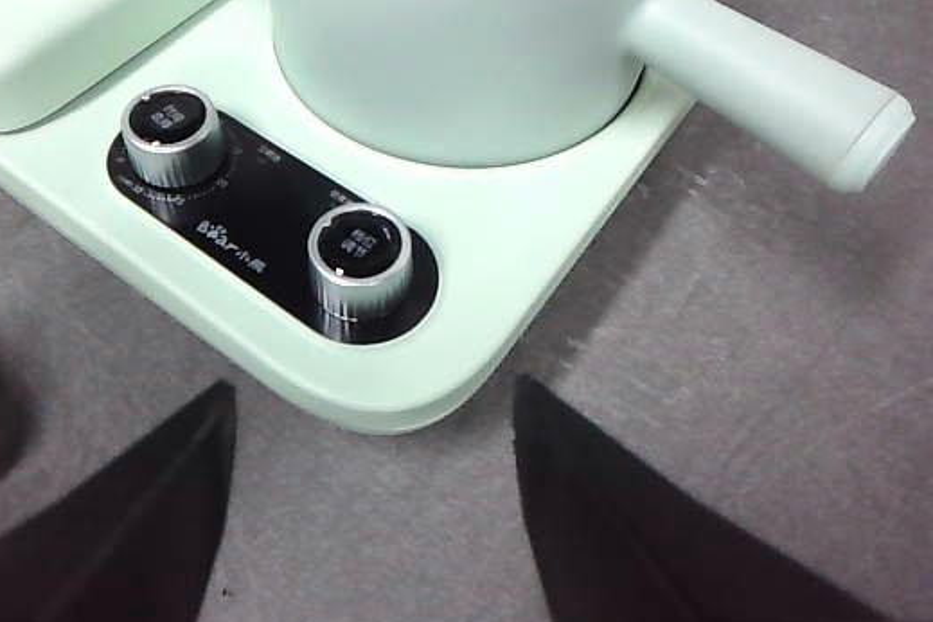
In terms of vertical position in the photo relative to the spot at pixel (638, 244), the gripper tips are further down.
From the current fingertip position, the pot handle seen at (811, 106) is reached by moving 12.4 centimetres to the right, 1.6 centimetres up and 12.2 centimetres forward.
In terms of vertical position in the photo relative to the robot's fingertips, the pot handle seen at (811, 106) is further up.
